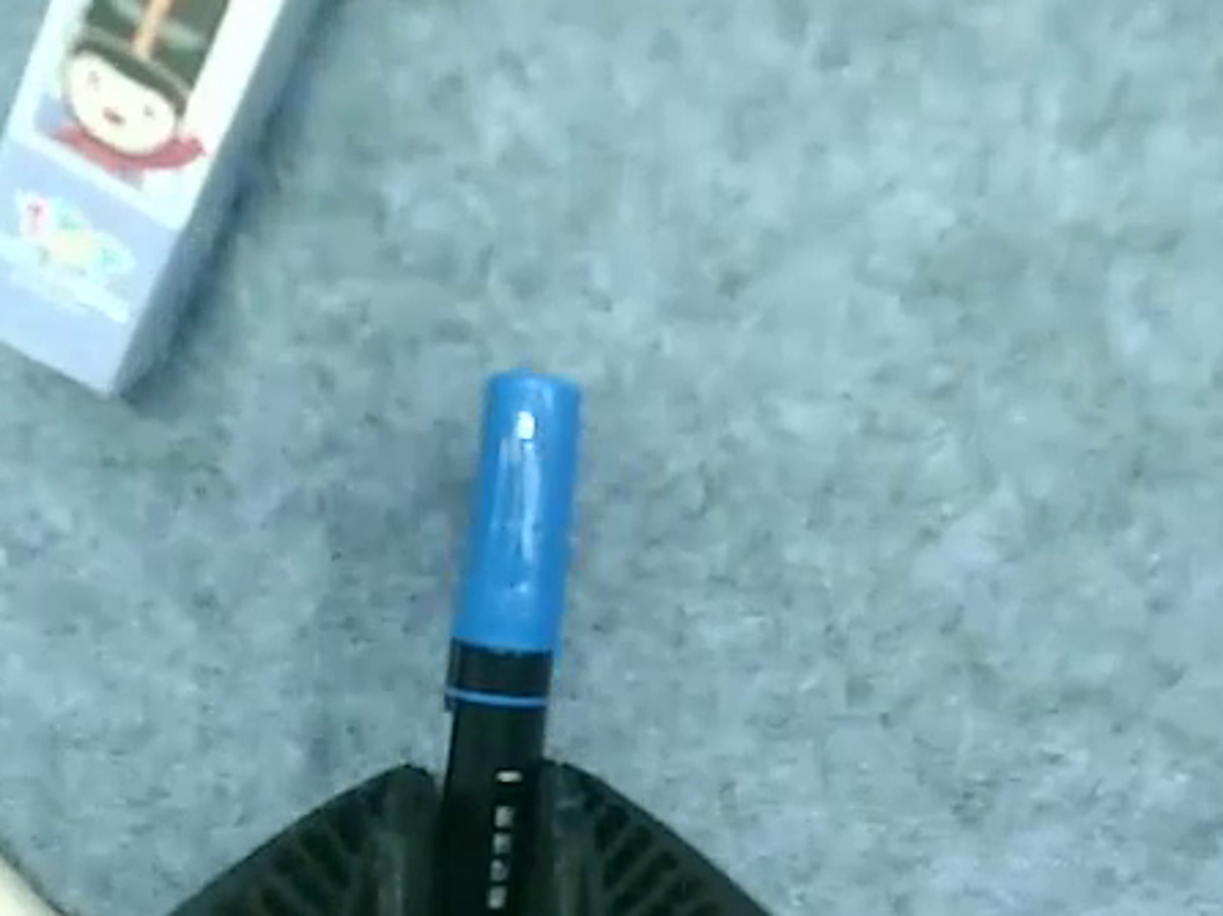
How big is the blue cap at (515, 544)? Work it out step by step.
Physical size ≈ 2.7 cm
Edge pixels: (504, 651), (535, 373)
Size in pixels = √((535 − 504)² + (651 − 373)²) = 280 px
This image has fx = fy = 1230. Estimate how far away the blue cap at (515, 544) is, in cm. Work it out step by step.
Depth = focal length × physical size ÷ size in pixels = 1230 × 2.7 ÷ 280 = 11.9 cm
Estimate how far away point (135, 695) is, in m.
0.141
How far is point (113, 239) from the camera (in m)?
0.104
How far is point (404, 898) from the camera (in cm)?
11.5
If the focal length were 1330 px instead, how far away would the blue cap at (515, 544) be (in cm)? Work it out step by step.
Depth = focal length × physical size ÷ size in pixels = 1330 × 2.7 ÷ 280 = 12.8 cm
